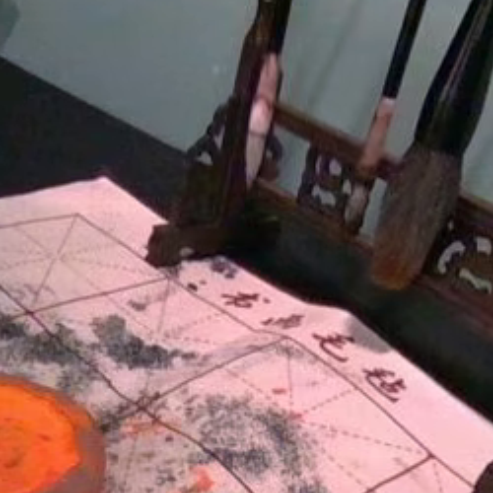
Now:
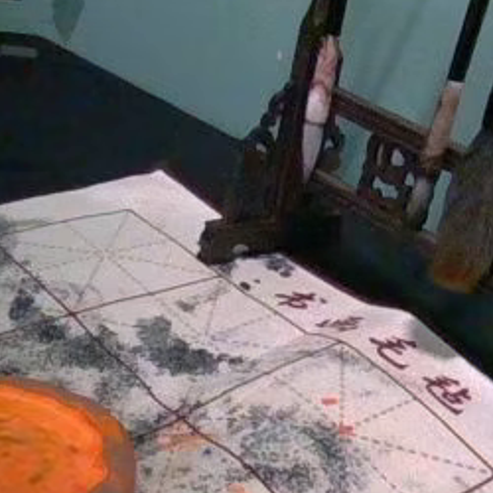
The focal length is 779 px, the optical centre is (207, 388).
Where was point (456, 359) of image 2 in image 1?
[390, 353]
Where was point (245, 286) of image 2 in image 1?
[192, 287]
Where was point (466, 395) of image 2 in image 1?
[401, 385]
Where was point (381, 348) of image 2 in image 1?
[323, 342]
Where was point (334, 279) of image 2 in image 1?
[275, 280]
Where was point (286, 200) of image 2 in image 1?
[229, 206]
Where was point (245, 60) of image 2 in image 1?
[183, 73]
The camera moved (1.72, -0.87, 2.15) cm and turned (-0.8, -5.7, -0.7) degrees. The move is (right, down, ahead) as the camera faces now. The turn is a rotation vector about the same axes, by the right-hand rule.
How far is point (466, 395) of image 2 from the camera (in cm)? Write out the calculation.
Same point in image 1: (401, 385)
Lens distortion: small
Without the rotation = (401, 385) rotated by (0.8, 5.7, 0.7) degrees = (486, 377)
Parallax in x = 486 − 466 = 20 px
Pixels from centre = 486 − 207 = 279 px
Depth = (focal length × move right − pixels from centre × move ahead) / parallax = (779 × 1.72 − 279 × 2.15) / 20 = (1339.88 − 599.85) / 20 = 740.03 / 20 = 37.0 cm
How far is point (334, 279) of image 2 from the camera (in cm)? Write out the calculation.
Same point in image 1: (275, 280)
Lens distortion: small
Without the rotation = (275, 280) rotated by (0.8, 5.7, 0.7) degrees = (356, 269)
Parallax in x = 356 − 334 = 22 px
Pixels from centre = 356 − 207 = 149 px
Depth = (focal length × move right − pixels from centre × move ahead) / parallax = (779 × 1.72 − 149 × 2.15) / 22 = (1339.88 − 320.35) / 22 = 1019.53 / 22 = 46.3 cm
